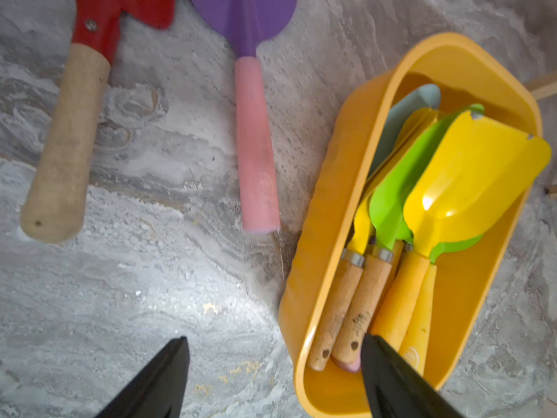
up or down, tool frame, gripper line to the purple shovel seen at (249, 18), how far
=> up 0.121 m
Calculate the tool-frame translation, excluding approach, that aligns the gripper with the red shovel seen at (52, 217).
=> left 0.101 m / up 0.037 m
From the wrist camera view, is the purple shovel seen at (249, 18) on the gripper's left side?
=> yes
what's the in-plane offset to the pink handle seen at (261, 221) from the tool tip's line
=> left 0.009 m / up 0.017 m
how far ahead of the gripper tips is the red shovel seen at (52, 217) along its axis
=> 0.032 m
